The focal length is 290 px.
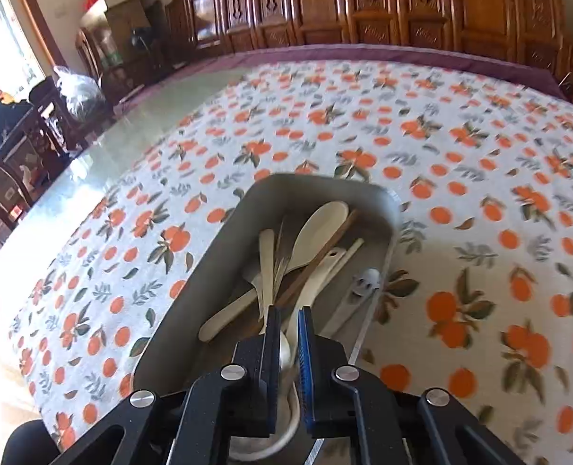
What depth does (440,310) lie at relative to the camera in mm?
187

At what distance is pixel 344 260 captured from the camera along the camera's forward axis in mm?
229

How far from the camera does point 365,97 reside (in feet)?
1.378

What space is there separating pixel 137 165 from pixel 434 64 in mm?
914

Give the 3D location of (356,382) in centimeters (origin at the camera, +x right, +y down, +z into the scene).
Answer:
(2.0, 4.2, 7.2)

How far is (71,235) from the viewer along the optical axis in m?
0.381

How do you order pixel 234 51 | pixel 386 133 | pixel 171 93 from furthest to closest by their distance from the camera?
pixel 234 51 → pixel 171 93 → pixel 386 133

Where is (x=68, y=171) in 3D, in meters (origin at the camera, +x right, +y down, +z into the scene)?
(-0.577, -0.169, 0.602)

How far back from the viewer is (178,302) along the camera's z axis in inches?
7.16

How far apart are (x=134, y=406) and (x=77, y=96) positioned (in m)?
1.982

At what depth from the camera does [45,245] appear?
0.395 m

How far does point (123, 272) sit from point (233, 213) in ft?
0.558

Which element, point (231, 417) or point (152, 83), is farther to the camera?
point (152, 83)

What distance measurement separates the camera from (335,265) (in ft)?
0.744

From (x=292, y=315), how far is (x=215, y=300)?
0.066 metres

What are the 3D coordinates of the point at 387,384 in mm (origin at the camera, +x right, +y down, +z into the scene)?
(66, 99, 164)

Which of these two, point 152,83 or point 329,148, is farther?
point 152,83

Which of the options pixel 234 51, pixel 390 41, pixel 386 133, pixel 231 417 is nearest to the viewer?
pixel 231 417

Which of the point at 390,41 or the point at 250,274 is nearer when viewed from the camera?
the point at 250,274

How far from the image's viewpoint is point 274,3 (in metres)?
1.085

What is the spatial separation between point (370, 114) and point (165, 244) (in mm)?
321

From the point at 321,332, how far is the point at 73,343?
0.888 feet

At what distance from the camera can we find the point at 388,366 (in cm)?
17.2
